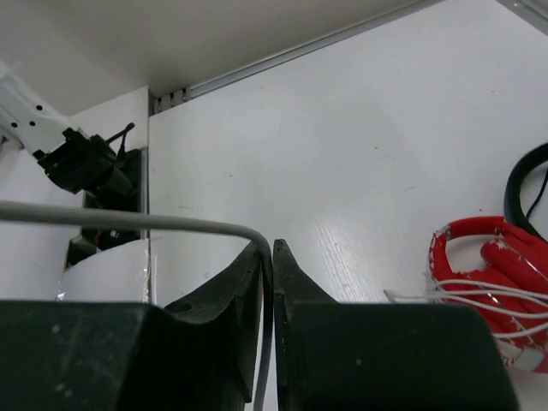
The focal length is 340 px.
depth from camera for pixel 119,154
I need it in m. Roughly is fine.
0.60
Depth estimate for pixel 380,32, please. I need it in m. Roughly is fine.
0.64
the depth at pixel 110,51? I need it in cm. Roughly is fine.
67
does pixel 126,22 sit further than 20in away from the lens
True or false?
true
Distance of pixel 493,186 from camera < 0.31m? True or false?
false
